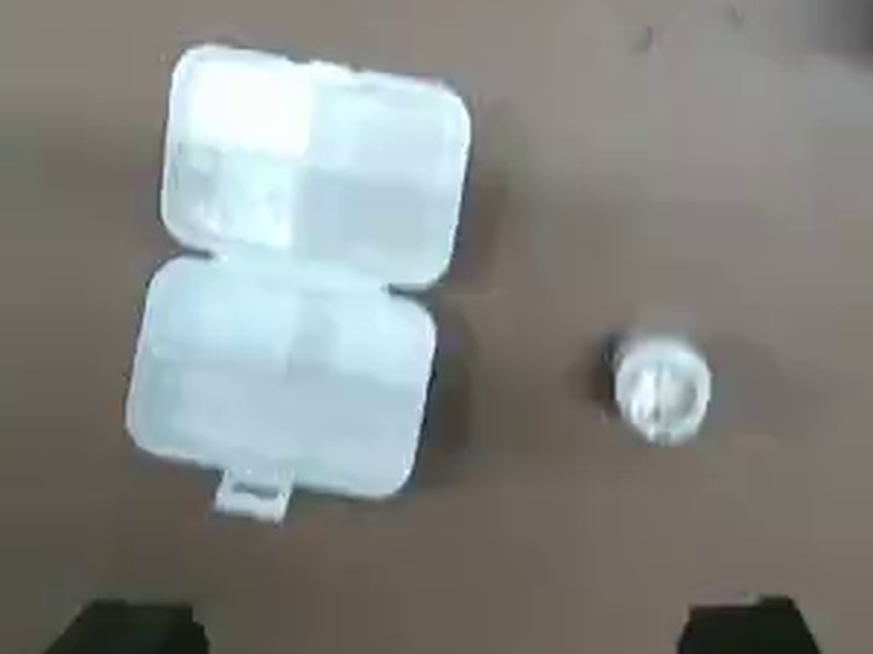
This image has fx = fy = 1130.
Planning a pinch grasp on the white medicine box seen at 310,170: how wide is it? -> It's about 3.9 inches across.
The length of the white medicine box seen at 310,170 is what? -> It's 6.5 inches long.
